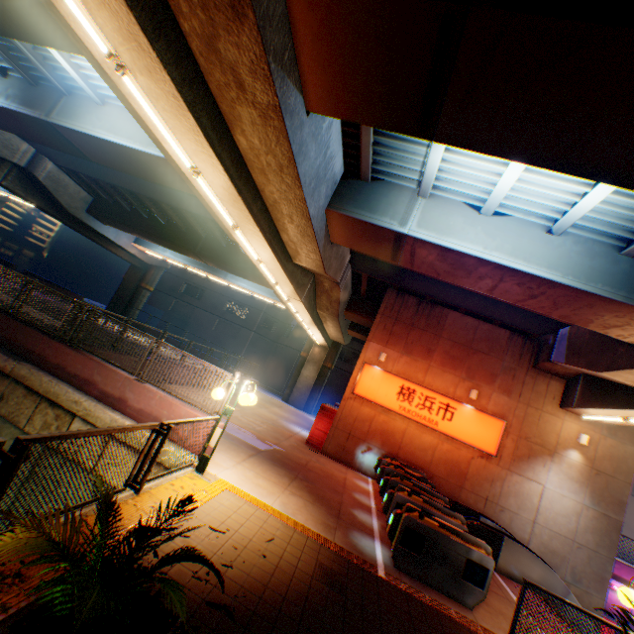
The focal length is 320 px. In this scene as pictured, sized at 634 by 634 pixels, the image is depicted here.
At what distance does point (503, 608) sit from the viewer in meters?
7.16

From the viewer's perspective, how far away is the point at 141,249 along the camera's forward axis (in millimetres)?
31453

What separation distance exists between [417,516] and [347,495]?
3633mm

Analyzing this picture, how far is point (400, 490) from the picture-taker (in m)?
8.86

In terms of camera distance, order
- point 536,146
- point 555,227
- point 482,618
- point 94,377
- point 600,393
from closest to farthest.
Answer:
point 536,146
point 482,618
point 555,227
point 94,377
point 600,393

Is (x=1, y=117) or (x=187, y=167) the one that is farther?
(x=1, y=117)

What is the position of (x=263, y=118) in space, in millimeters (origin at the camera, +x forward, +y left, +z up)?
(5789, 986, 3627)

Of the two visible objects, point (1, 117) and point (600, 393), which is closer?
point (600, 393)

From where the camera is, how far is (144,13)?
4.20 meters

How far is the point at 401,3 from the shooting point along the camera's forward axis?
13.3ft

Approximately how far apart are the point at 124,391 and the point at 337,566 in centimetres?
670

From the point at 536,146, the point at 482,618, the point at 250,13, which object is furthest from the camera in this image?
the point at 482,618

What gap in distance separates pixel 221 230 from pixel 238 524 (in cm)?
1848

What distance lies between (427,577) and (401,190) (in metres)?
9.60

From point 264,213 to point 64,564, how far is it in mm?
8252

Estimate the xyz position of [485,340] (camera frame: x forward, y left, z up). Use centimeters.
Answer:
(1527, -814, -112)

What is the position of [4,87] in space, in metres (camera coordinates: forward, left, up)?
(12.89, 12.71, 9.33)

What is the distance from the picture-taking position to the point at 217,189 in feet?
26.0

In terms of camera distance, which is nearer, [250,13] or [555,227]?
[250,13]

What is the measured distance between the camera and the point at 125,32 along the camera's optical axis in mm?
4422

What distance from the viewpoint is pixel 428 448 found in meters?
14.4

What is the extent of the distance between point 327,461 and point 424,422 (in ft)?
15.6

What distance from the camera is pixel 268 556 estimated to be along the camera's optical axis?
17.1 feet
